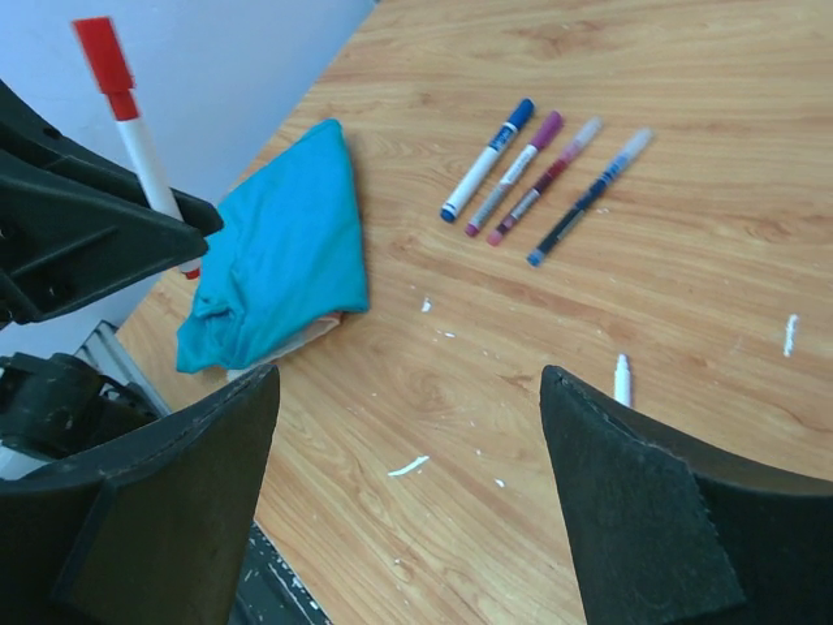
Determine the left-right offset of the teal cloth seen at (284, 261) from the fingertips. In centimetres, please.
13.1 cm left
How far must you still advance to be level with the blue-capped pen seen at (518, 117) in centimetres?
~36.8 cm
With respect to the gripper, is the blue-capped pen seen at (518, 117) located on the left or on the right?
Right
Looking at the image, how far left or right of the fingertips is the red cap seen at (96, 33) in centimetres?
10.1 cm left
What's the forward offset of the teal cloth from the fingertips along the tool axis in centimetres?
~30.8 cm
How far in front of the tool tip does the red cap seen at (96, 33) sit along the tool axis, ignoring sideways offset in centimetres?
~10.1 cm
